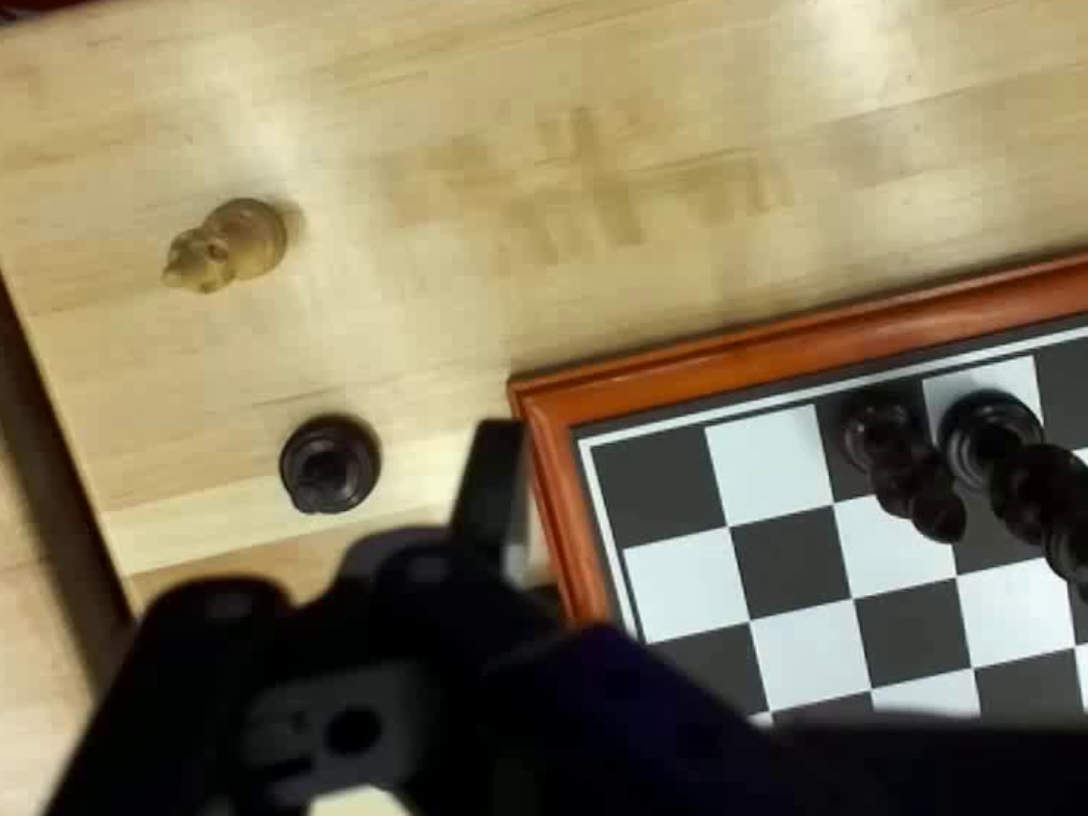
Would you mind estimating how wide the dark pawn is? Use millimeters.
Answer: 37 mm
